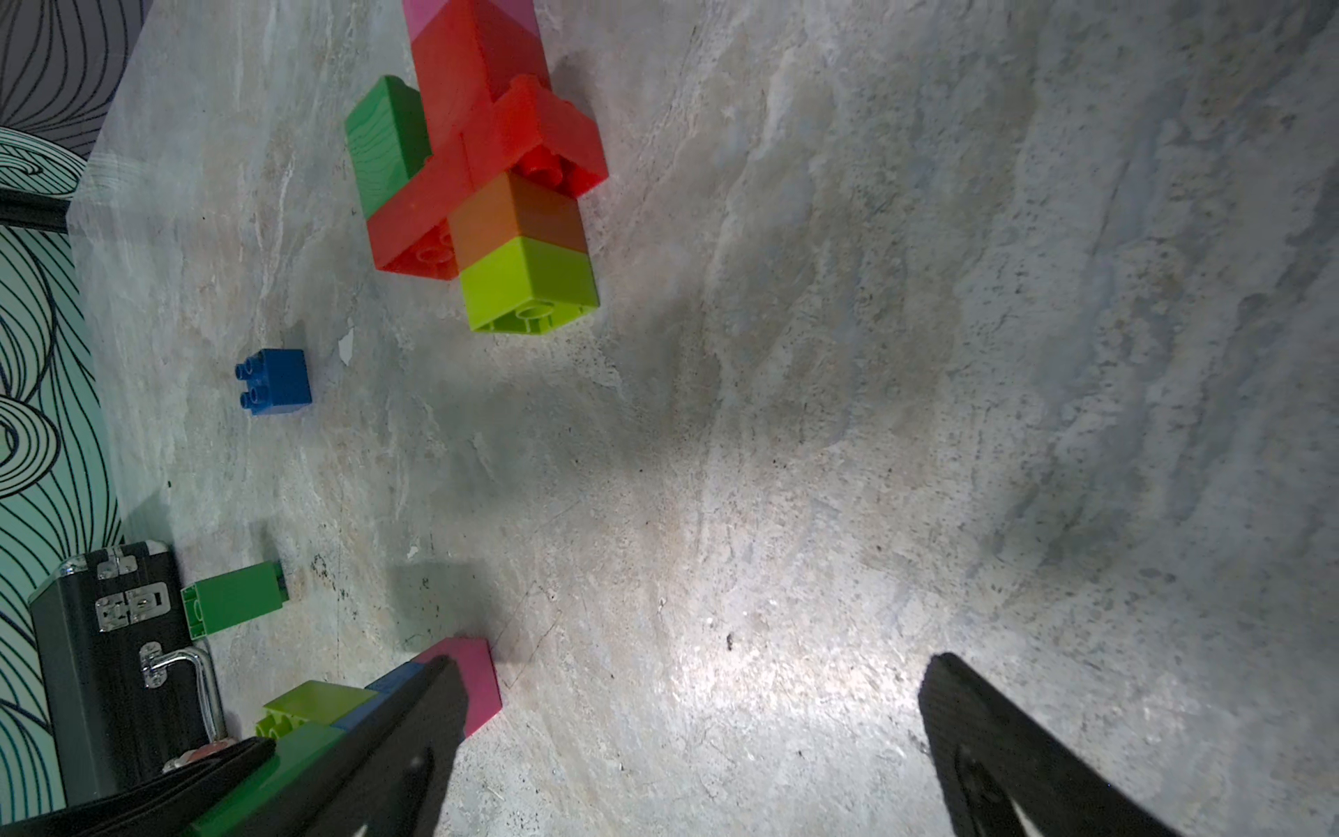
1. Measure the width of the small green lego brick near [527, 289] from the image. I need it in cm.
The estimated width of the small green lego brick near [527, 289] is 4.4 cm.
2. Give the 3D distance separating the small green lego brick near [527, 289] and the blue brick near [276, 393]. I need it in cm.
The Euclidean distance from the small green lego brick near [527, 289] to the blue brick near [276, 393] measures 22.7 cm.
3. Estimate the distance between the camera and the small green lego brick near [527, 289]. I need it in cm.
Along the camera's viewing axis, the small green lego brick near [527, 289] is 14.7 cm out.
4. Let me know the depth of the blue brick near [276, 393]. I need it in cm.
Seen from the camera, the blue brick near [276, 393] lies at a depth of 27.2 cm.
